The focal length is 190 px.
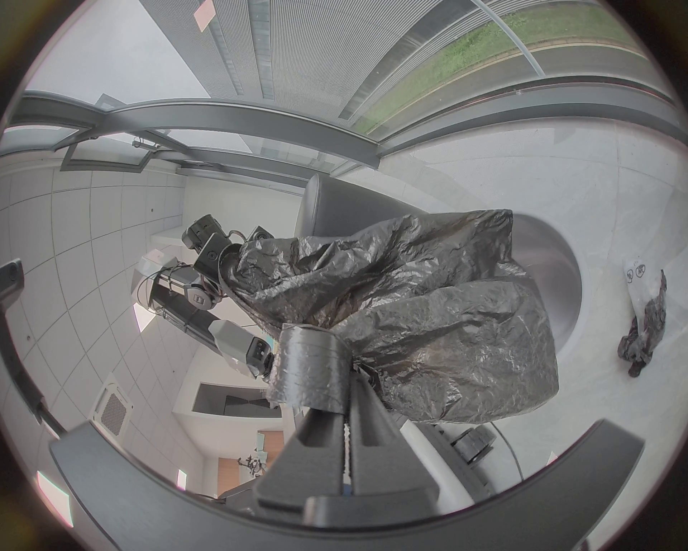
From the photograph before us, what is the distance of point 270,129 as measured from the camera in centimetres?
84.1

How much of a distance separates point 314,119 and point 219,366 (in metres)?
6.09

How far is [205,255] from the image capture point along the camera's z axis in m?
0.18

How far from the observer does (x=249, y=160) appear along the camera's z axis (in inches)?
82.60

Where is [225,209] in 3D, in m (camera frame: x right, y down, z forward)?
(-2.404, -1.357, 3.286)

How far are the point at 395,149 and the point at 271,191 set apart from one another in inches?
129.65

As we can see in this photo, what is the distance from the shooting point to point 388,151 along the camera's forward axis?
3.056 feet

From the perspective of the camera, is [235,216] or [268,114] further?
[235,216]

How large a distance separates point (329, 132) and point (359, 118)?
0.23m

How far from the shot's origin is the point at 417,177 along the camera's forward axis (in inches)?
28.86

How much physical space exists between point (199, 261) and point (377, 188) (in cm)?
111.3

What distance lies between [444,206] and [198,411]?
6255mm

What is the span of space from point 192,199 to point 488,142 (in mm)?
4594

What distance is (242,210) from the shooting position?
133.53 inches

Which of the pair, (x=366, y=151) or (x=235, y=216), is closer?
(x=366, y=151)

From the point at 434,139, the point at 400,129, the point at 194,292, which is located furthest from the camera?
the point at 400,129

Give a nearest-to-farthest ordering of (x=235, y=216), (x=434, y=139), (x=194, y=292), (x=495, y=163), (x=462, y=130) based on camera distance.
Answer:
(x=194, y=292) < (x=495, y=163) < (x=462, y=130) < (x=434, y=139) < (x=235, y=216)

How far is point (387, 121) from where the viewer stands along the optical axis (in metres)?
0.74

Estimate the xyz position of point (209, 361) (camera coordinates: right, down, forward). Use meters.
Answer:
(-3.981, 2.518, 4.497)

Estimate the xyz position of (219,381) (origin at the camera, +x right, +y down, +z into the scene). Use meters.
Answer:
(-3.526, 2.961, 4.242)

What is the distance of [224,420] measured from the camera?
3.37 metres

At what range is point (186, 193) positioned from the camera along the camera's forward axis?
9.687 ft

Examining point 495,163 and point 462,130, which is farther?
point 462,130
